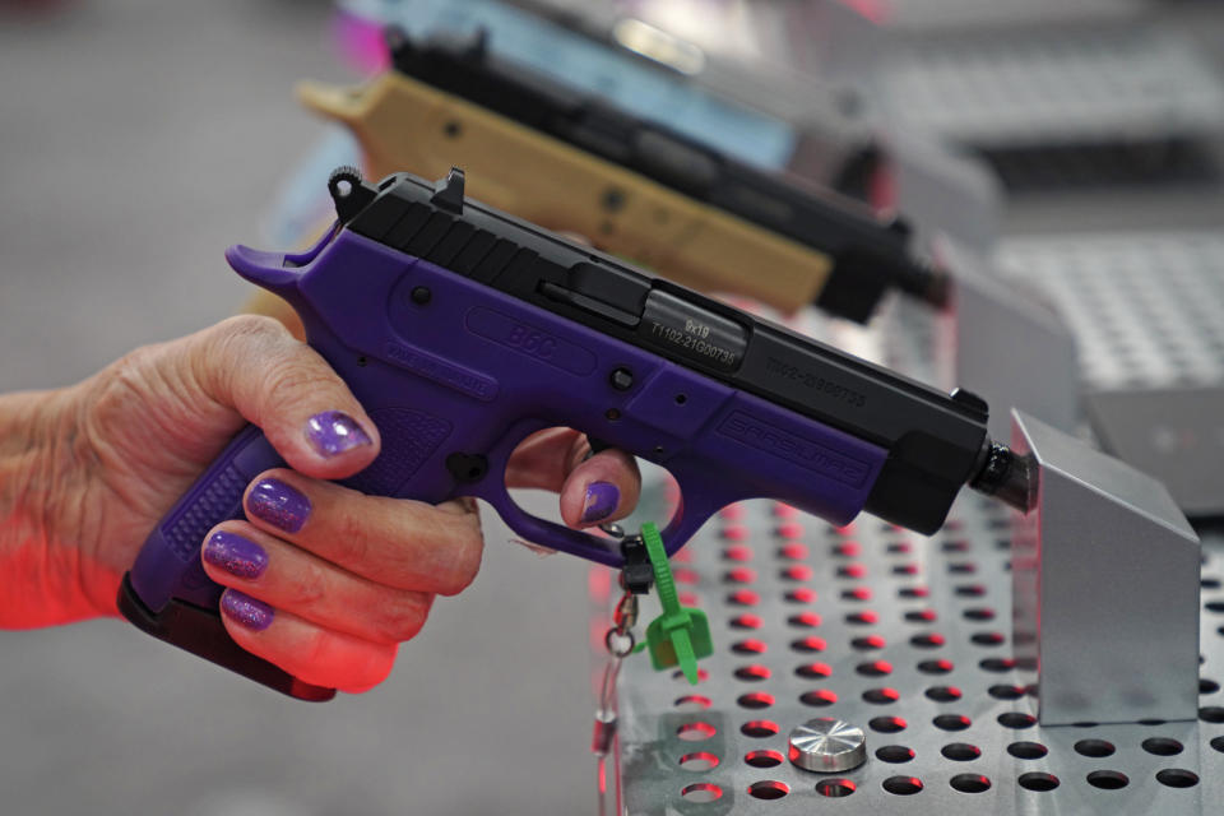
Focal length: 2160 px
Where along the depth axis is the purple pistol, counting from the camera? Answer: The purple pistol sits about 0.537m away.
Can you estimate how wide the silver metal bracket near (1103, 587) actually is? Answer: I'd say 0.048m.
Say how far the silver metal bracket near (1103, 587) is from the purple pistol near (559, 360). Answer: Just about 0.148m.
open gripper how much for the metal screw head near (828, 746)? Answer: I'd put it at 0.019m.
